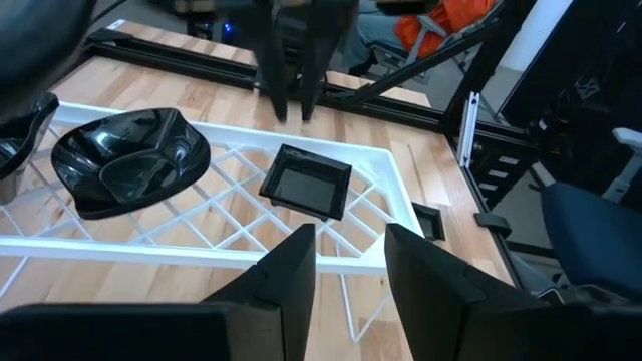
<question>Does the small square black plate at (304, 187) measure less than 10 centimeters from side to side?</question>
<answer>yes</answer>
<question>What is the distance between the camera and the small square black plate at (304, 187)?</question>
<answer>approximately 10.2 inches</answer>
